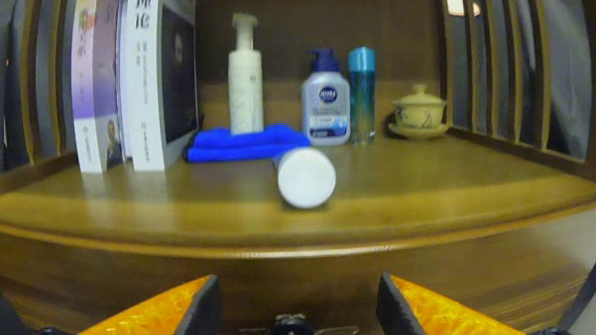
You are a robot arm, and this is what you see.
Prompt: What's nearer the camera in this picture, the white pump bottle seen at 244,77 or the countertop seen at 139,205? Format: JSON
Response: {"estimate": "countertop"}

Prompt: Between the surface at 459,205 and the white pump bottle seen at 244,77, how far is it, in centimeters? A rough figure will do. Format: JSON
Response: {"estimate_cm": 30}

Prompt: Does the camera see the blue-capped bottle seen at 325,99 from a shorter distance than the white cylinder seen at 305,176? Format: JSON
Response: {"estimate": false}

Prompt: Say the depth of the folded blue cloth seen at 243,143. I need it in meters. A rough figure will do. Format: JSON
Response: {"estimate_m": 0.34}

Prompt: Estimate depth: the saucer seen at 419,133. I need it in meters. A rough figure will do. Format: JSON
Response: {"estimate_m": 0.41}

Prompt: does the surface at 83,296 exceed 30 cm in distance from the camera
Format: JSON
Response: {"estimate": false}

